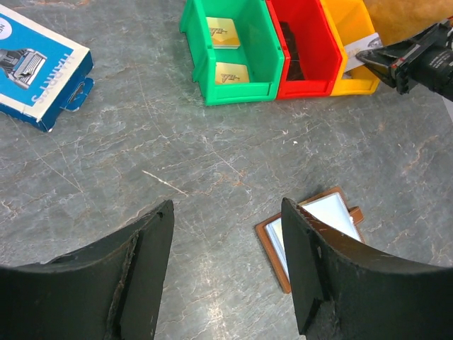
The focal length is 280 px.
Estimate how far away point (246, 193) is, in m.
0.41
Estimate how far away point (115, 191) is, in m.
0.34
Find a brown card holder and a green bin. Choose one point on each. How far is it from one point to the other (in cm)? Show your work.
Brown card holder: pixel (356, 214), depth: about 43.2 cm
Green bin: pixel (260, 52), depth: about 44.1 cm
Offset across the image: about 29.7 cm
Depth offset = 44.1 - 43.2 = 0.9 cm
Distance = sqrt(offset across the image^2 + depth offset^2) = sqrt(29.7^2 + 0.9^2) = 29.7 cm
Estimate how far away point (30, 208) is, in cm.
30.5
